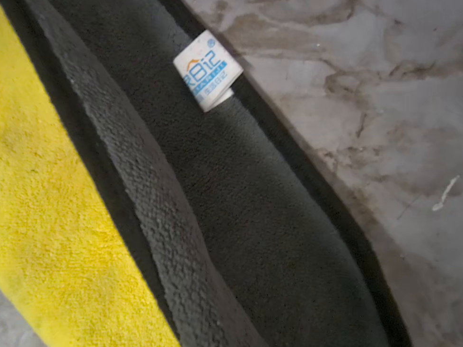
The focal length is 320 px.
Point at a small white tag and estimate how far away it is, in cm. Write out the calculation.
Location: (209, 70)
Edges: (186, 47), (229, 97)
Size in pixels = sqrt((229 - 186)**2 + (97 - 47)**2) = 66 px
Actual size ~ 3.0 cm
Distance from the camera = focal length * actual size / size in pixels = 320 * 3.0 / 66 = 14.5 cm
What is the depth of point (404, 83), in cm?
14.2
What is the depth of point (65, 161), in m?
0.140
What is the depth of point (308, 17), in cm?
14.9
